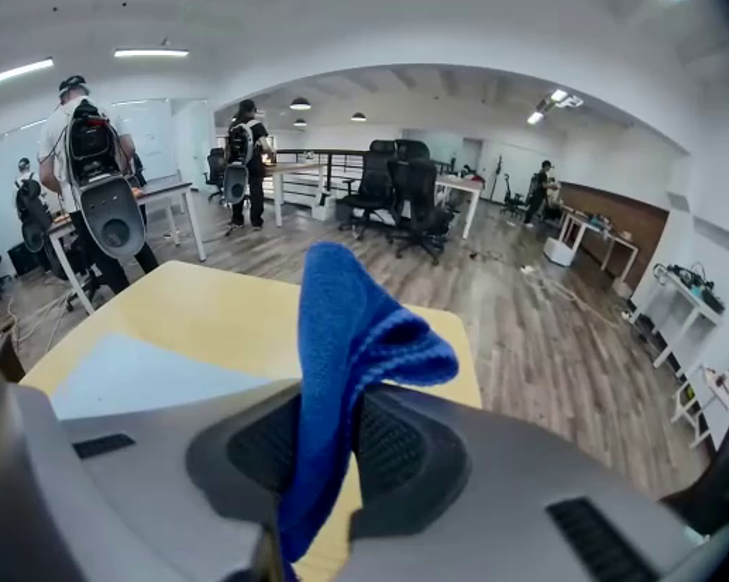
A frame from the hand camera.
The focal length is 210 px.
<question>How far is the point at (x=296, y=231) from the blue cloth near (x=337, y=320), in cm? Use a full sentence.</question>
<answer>Measured point to point, the point at (x=296, y=231) and the blue cloth near (x=337, y=320) are 264.0 cm apart.</answer>
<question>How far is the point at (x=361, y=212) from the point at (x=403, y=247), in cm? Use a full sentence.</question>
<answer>Measured point to point, the point at (x=361, y=212) and the point at (x=403, y=247) are 118.7 cm apart.</answer>
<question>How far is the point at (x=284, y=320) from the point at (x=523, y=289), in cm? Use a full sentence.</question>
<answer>Measured point to point, the point at (x=284, y=320) and the point at (x=523, y=289) are 240.8 cm apart.</answer>
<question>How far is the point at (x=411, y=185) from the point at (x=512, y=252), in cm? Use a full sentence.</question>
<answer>Measured point to point, the point at (x=411, y=185) and the point at (x=512, y=252) are 207.5 cm apart.</answer>
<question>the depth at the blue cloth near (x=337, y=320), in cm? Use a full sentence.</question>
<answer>In camera coordinates, the blue cloth near (x=337, y=320) has a depth of 8.2 cm.</answer>
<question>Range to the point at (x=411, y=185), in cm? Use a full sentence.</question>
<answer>The depth of the point at (x=411, y=185) is 167.4 cm.</answer>
